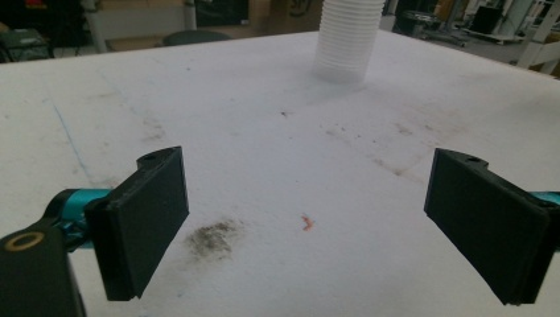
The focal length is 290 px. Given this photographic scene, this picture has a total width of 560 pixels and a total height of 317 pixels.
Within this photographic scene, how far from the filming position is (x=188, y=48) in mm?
433

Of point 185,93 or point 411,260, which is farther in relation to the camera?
point 185,93

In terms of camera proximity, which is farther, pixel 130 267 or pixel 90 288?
pixel 90 288

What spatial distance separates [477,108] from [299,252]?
1.047 ft

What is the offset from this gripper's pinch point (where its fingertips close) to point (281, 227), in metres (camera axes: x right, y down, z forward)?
(-0.009, 0.033, 0.052)

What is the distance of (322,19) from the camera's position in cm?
34.7

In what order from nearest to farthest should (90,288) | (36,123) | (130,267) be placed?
(130,267), (90,288), (36,123)

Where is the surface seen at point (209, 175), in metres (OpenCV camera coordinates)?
(-0.049, 0.011, 0.197)

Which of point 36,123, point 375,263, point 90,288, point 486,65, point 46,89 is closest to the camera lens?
point 90,288

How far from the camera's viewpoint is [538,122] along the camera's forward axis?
332 mm

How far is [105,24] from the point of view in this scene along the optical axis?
65.01 inches

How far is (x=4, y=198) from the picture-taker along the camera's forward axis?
16.2 cm

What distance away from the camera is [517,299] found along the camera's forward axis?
6.9 cm

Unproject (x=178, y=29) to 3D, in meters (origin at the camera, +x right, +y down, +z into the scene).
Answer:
(-0.653, -0.832, 1.840)

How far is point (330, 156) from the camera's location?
0.231 metres

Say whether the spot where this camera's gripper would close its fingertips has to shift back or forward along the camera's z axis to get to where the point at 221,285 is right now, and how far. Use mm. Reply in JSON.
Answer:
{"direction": "forward", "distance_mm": 20}

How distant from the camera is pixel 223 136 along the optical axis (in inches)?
9.38

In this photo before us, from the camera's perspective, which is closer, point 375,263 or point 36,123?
point 375,263

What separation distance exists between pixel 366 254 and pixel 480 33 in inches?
192.92

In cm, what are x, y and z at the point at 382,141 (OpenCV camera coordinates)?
(9.2, -1.5, 25.7)

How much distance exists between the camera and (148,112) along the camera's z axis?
0.848 ft

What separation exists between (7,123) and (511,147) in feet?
1.447

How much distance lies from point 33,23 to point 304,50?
2.385 meters

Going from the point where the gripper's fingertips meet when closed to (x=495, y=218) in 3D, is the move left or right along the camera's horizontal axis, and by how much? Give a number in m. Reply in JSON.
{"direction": "right", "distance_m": 0.047}

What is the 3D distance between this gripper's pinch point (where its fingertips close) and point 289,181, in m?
0.087

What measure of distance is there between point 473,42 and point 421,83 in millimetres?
4338

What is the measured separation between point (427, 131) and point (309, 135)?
123 millimetres
